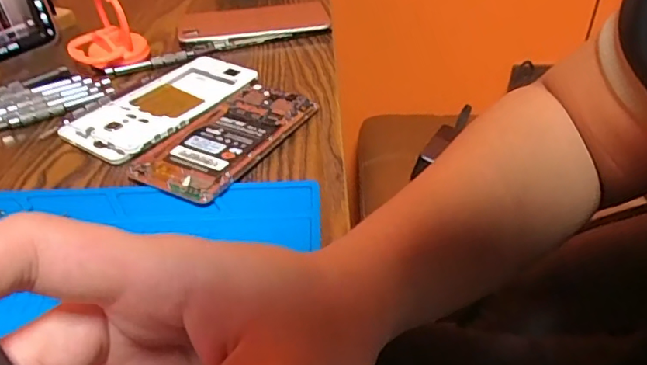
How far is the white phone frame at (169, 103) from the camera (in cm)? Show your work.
Opposite edges: (80, 149), (247, 67)
Real size: about 15.0 cm
Size in the image = sqrt((247 - 80)^2 + (149 - 67)^2) = 186 px
Focal length: about 530 px
Depth = focal length * real size / size in the image = 530 * 15.0 / 186 = 42.7 cm
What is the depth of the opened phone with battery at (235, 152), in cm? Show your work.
Opposite edges: (157, 189), (302, 94)
Real size: about 12.6 cm
Size in the image = sqrt((302 - 157)^2 + (189 - 94)^2) = 173 px
Depth = focal length * real size / size in the image = 530 * 12.6 / 173 = 38.6 cm
